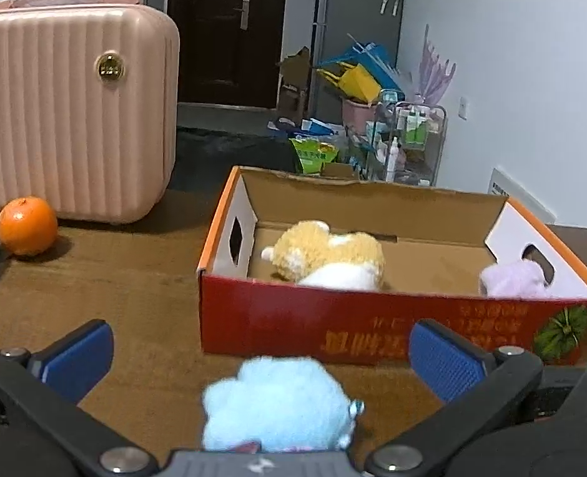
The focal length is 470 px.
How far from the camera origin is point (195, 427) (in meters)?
0.271

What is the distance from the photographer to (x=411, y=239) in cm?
54.1

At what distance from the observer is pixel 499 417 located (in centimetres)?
7.5

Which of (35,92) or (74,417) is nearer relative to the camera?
(74,417)

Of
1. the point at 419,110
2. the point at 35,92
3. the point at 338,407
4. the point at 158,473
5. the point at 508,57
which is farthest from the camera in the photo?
the point at 419,110

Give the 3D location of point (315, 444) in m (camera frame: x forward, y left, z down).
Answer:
(0.237, -0.013, 0.112)

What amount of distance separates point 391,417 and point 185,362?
15.0 cm

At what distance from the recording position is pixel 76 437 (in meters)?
0.064

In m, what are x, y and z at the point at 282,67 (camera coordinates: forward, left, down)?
(4.382, 0.095, -1.672)

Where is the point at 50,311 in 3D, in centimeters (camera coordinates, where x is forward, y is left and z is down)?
(34.8, 19.9, 6.3)

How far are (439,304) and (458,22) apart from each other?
6.324 feet

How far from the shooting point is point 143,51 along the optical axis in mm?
401

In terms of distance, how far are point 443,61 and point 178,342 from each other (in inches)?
81.54

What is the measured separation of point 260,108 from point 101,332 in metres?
4.802

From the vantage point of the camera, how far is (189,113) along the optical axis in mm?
4329

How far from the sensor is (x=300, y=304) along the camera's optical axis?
309mm

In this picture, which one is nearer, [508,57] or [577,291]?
[577,291]

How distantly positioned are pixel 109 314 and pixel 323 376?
7.35 inches

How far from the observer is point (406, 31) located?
2634 mm

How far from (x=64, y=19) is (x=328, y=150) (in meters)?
2.373

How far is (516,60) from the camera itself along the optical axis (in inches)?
53.08

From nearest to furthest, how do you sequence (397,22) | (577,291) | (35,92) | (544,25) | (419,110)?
(577,291) → (35,92) → (544,25) → (419,110) → (397,22)

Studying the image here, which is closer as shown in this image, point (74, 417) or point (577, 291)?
point (74, 417)
